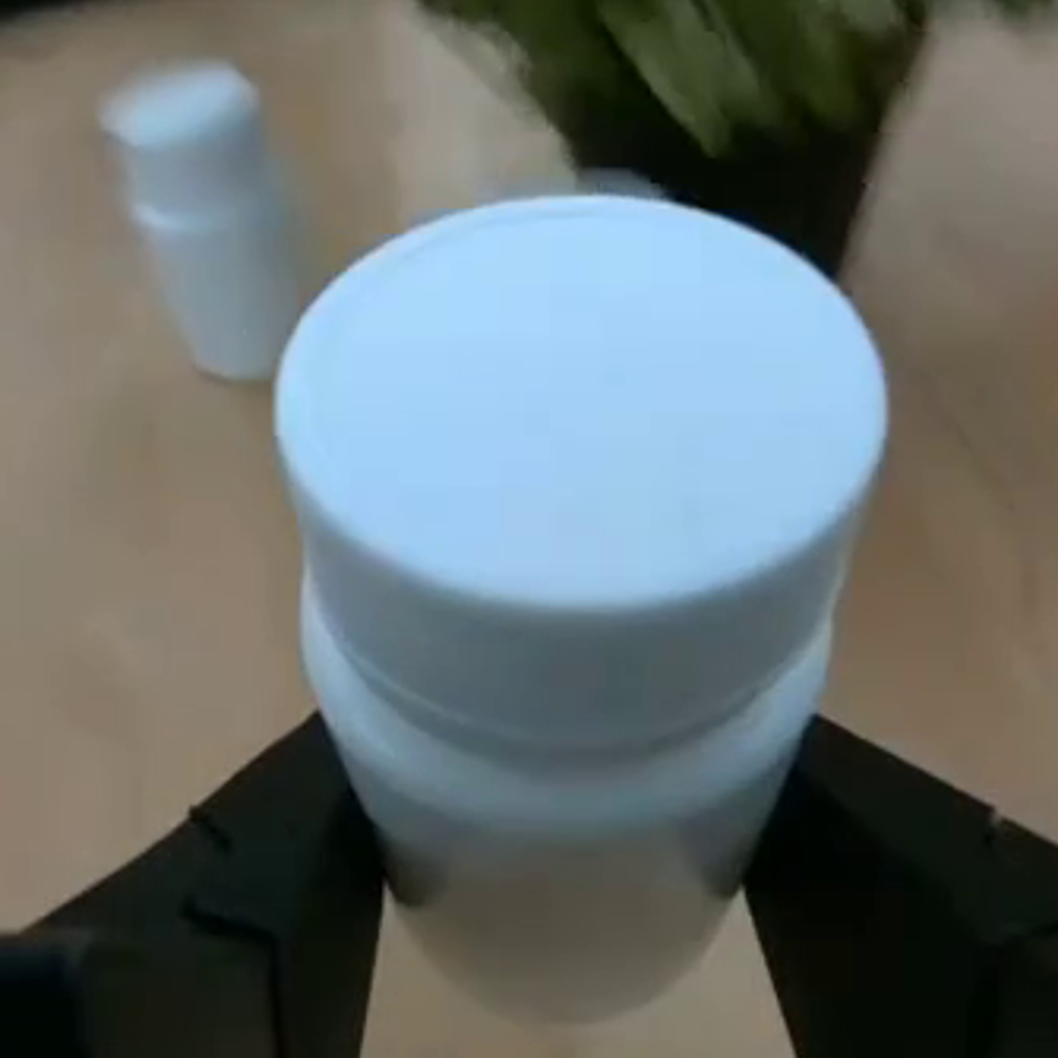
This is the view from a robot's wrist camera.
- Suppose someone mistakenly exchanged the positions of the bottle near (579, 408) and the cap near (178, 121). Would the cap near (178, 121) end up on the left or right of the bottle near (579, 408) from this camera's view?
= right
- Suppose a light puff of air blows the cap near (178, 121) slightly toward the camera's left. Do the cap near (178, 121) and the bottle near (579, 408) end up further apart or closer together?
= further apart
